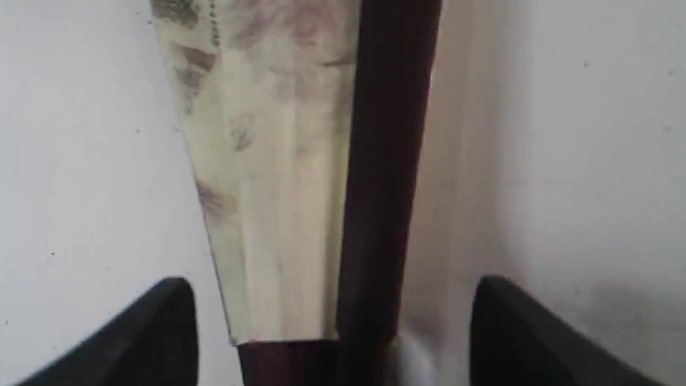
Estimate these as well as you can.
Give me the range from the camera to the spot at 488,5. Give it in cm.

It's about 14.1 cm away.

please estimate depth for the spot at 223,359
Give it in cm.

Looks like 18.3 cm.

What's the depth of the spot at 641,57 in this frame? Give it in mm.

123 mm, roughly.

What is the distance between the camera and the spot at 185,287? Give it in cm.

Maybe 11.0 cm.

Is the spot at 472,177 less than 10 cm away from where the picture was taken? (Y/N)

N.

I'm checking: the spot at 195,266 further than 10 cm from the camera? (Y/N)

Y.

